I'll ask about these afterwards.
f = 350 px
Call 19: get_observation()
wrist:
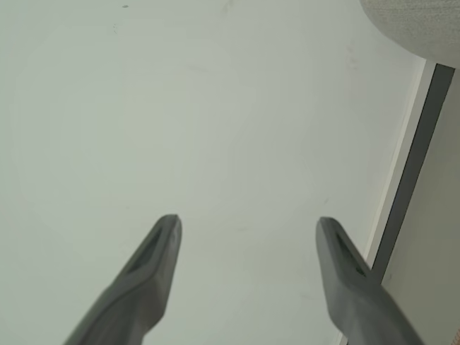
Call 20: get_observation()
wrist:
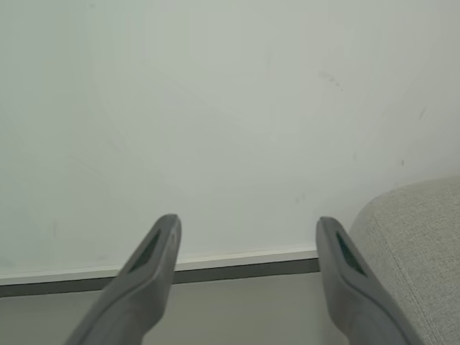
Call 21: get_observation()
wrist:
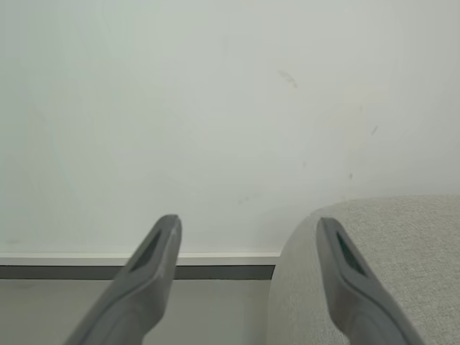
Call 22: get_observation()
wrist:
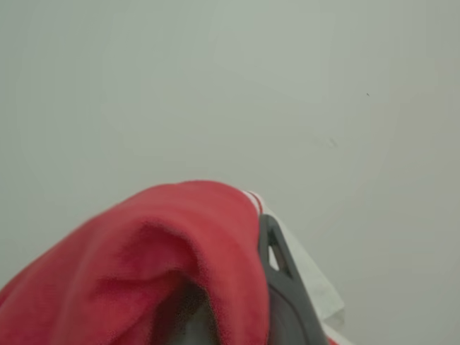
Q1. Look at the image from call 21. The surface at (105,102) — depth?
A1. 60.8 cm.

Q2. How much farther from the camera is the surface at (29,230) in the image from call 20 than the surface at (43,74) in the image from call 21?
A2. 22.7 cm.

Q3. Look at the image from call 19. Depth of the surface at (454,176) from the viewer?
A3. 63.3 cm.

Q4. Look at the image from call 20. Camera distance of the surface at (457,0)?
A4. 53.4 cm.

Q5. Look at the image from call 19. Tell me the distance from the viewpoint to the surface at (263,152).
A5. 68.8 cm.

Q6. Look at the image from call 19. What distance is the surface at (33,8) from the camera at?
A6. 56.3 cm.

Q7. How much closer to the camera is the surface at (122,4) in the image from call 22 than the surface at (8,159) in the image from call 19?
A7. 21.9 cm.

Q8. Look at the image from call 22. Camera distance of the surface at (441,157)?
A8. 53.9 cm.

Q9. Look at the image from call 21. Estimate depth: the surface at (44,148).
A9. 64.6 cm.

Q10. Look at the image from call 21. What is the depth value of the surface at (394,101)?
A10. 58.3 cm.

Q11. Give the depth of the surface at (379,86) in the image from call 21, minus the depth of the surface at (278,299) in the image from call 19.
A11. -27.3 cm.

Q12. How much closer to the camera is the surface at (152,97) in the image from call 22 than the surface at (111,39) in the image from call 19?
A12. 13.6 cm.

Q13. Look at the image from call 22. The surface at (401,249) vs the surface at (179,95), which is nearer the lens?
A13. The surface at (179,95).

